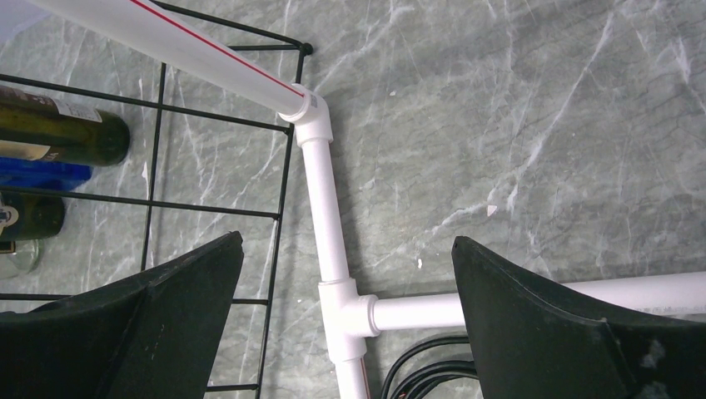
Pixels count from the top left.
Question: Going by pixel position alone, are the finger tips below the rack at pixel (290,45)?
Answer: Yes

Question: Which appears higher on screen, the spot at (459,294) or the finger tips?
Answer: The finger tips

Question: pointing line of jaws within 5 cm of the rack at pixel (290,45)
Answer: No

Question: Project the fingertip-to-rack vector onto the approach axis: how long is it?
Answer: Approximately 27.3 cm

